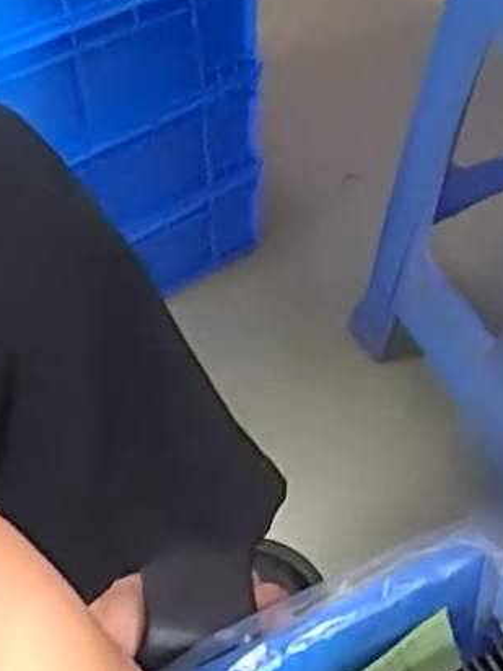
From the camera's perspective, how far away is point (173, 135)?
742 millimetres

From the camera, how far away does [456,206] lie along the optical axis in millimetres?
797

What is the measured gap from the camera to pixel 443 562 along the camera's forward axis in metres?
0.596

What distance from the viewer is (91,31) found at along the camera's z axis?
0.646 metres

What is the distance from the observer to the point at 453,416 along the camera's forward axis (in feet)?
2.387

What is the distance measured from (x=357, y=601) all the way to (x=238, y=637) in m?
0.077

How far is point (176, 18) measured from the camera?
2.208 feet

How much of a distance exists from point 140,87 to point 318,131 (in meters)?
0.627

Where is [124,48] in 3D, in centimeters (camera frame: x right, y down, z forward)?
(-8.6, -19.9, 66.7)

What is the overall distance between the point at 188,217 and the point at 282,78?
0.553m

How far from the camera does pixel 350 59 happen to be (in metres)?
1.249

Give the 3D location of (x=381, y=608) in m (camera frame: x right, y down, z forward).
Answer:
(0.083, 0.173, 0.582)

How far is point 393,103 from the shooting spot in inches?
48.52

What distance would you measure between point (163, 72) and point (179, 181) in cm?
10.4

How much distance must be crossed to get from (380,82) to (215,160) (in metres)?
0.518

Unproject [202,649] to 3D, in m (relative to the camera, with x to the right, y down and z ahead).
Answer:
(-0.029, 0.195, 0.586)

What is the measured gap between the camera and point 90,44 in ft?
2.143
